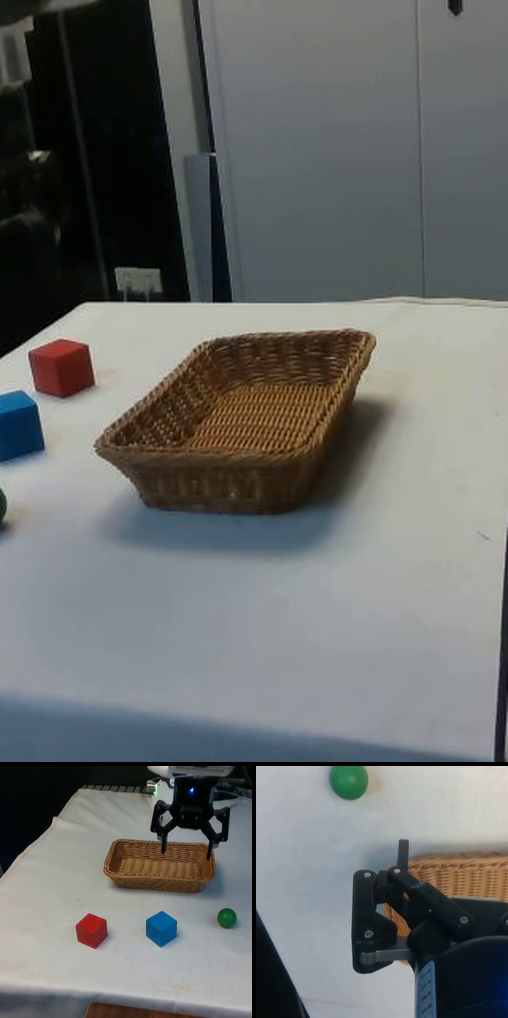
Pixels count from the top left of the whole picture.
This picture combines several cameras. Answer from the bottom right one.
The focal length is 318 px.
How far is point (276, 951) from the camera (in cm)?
56.5
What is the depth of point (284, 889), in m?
0.479
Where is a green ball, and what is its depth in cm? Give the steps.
Location: (349, 780)
Edges: (330, 783), (368, 783)
Apparent size = 368 - 330 = 38 px
Actual size ≈ 4.1 cm
Depth = focal length × actual size / apparent size = 318 × 4.1 / 38 = 34.3 cm
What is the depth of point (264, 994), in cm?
131.0
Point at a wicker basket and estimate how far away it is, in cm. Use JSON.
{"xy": [482, 878], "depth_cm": 47.1}
